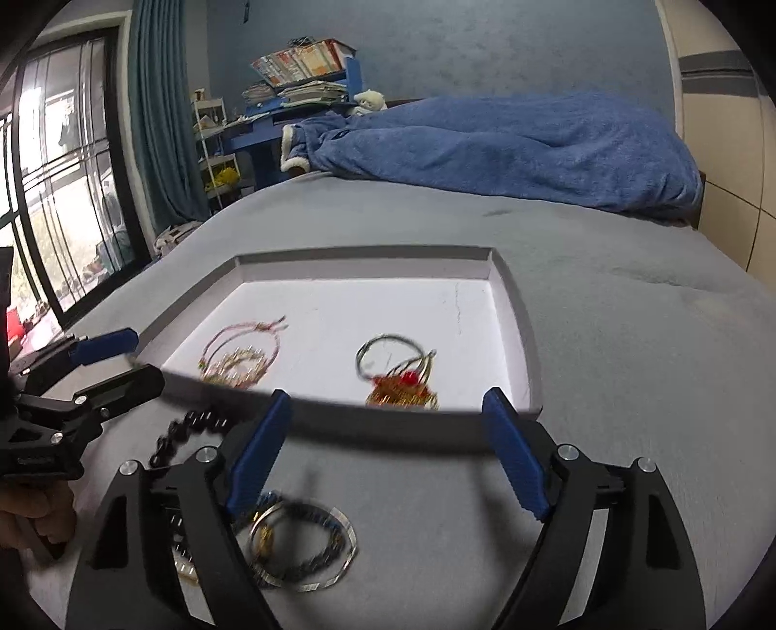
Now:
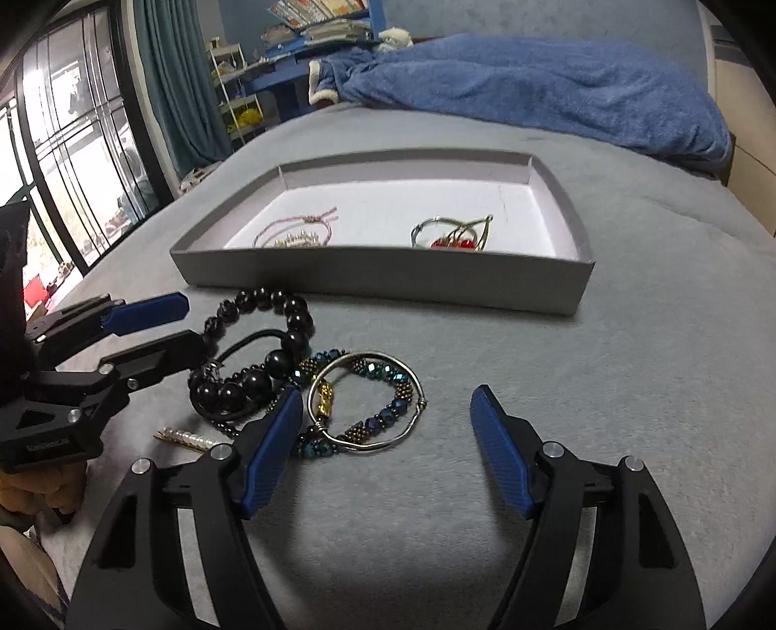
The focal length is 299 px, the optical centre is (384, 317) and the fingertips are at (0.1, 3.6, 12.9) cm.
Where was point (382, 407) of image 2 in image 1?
[316, 552]
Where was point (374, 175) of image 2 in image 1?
[330, 273]
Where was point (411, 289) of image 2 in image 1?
[347, 435]
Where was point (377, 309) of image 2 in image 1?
[316, 448]
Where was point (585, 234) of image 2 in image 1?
[539, 366]
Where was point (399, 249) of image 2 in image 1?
[336, 405]
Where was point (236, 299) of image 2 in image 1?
[185, 419]
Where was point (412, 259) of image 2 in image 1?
[348, 414]
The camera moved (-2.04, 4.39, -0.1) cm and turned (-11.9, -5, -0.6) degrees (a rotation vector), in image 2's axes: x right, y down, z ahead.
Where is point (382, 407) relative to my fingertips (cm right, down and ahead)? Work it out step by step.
Match in image 1: (316, 552)
Lens distortion: too large to triangulate
Depth ≈ 12.5 cm
Right of the camera = (x − centre x) × depth / focal length = (382 − 384) × 12.5 / 299 = -0.1 cm
Down from the camera = (y − centre y) × depth / focal length = (407 − 317) × 12.5 / 299 = 3.8 cm
From the fingertips = (right, down, depth) − fingertips = (-0.1, 3.8, 12.5) − (0.1, 3.6, 12.9) = (-0.2, 0.2, -0.4) cm
Would the fingertips close on that exact spot? yes
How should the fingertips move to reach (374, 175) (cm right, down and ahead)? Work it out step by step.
Match in image 1: (330, 273)
Lens distortion: too large to triangulate
Depth ≈ 29.9 cm
Right of the camera ≈ -1.1 cm
Down from the camera ≈ -15.5 cm
From the fingertips = (right, down, depth) − fingertips = (-1.1, -15.5, 29.9) − (0.1, 3.6, 12.9) = (-1.2, -19.1, 17.0) cm
Would the fingertips close on that exact spot? no
